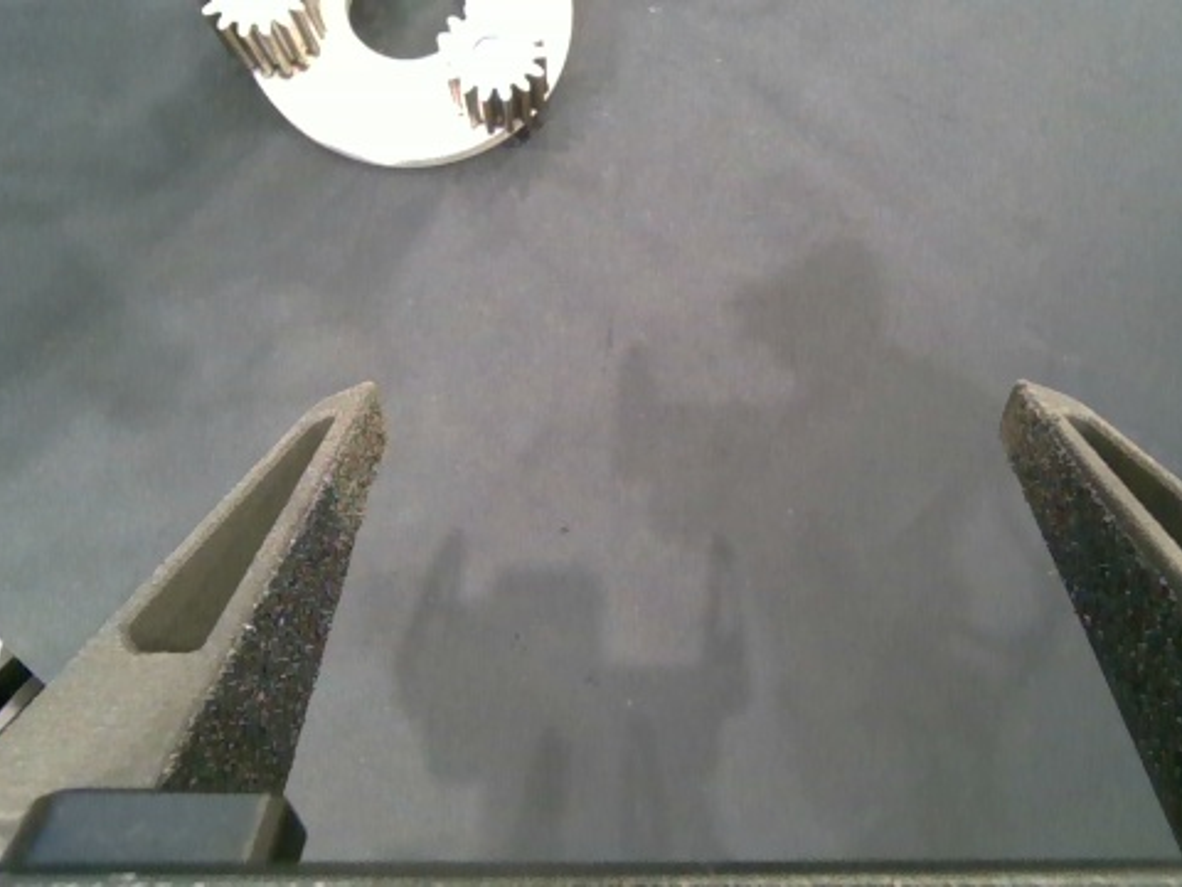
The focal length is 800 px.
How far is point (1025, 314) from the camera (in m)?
0.34
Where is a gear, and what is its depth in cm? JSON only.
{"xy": [281, 40], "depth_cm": 31.7}
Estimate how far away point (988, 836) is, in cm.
31.1
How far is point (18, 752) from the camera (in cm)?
6.8
